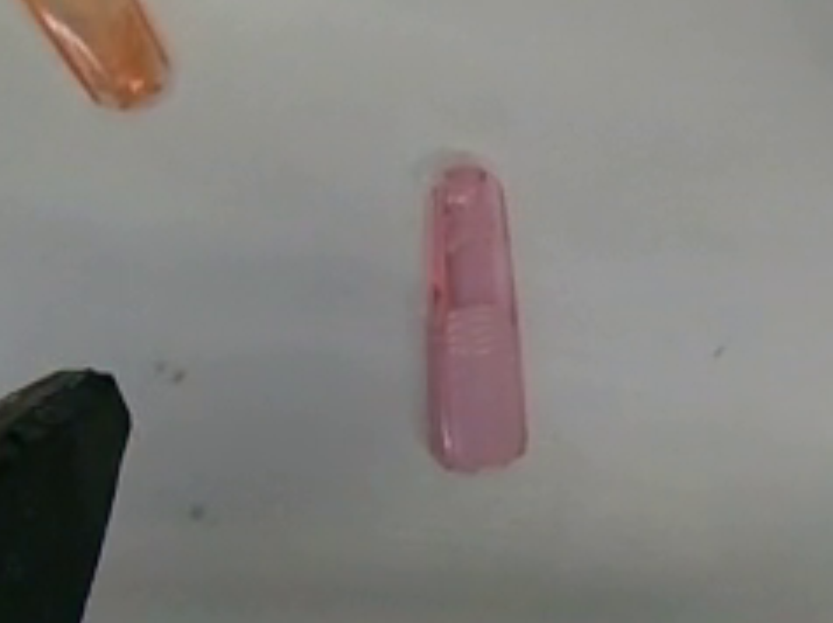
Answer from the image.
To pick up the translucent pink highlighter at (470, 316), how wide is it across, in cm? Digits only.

2.6

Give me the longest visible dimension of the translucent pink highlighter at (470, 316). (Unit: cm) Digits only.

8.7

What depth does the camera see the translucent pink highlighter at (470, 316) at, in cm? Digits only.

37.9

